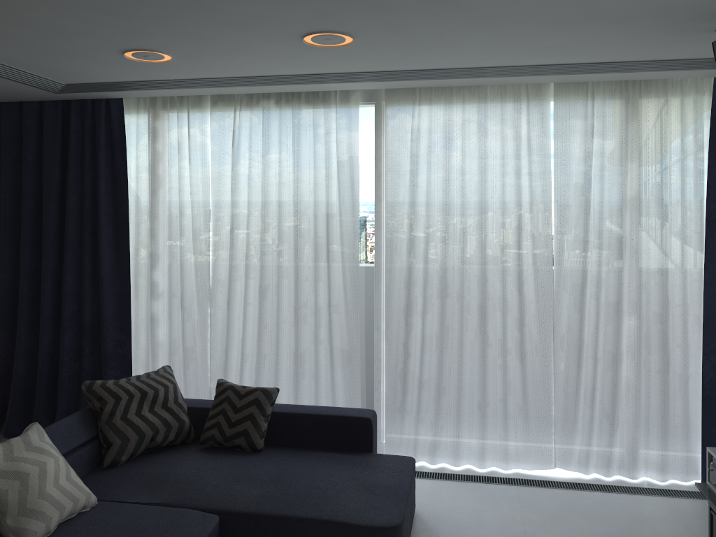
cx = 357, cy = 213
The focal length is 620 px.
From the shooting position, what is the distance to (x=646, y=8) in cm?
257

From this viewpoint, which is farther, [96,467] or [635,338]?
[635,338]

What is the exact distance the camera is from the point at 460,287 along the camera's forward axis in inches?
163

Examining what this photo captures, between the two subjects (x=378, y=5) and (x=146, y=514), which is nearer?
(x=378, y=5)

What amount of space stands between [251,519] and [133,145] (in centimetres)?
288

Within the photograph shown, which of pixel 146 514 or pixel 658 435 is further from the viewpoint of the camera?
pixel 658 435

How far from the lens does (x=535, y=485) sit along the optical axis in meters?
3.95

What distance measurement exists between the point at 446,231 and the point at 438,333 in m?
0.70

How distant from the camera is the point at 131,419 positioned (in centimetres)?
347

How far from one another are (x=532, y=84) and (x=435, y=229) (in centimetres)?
115

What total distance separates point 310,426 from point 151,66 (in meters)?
2.32

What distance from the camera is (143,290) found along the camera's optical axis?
4625mm

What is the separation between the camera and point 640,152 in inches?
155

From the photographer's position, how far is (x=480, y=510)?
3.54 meters

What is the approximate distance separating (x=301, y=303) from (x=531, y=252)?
1.62m

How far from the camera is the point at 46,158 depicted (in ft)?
15.2

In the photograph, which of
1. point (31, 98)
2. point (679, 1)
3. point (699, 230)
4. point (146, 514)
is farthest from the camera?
point (31, 98)

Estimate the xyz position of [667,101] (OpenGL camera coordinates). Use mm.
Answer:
(1952, 704, -3896)

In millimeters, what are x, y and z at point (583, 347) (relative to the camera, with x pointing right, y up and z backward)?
(1456, -864, -3988)

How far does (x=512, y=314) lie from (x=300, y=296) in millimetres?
1463

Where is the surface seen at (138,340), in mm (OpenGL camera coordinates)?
(-1635, -951, -4607)

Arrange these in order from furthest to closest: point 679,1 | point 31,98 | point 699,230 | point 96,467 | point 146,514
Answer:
point 31,98 → point 699,230 → point 96,467 → point 146,514 → point 679,1

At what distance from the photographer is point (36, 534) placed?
2523 mm
